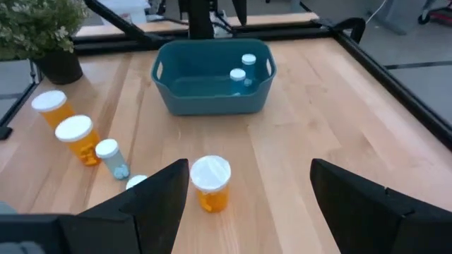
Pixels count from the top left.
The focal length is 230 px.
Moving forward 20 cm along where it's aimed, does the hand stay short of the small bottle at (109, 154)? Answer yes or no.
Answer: No
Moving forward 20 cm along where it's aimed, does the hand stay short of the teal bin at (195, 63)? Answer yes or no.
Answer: Yes
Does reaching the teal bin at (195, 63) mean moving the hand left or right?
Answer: Left
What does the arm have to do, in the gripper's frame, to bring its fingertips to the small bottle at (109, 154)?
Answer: Left: 15.6 cm; down: 7.3 cm; forward: 15.4 cm
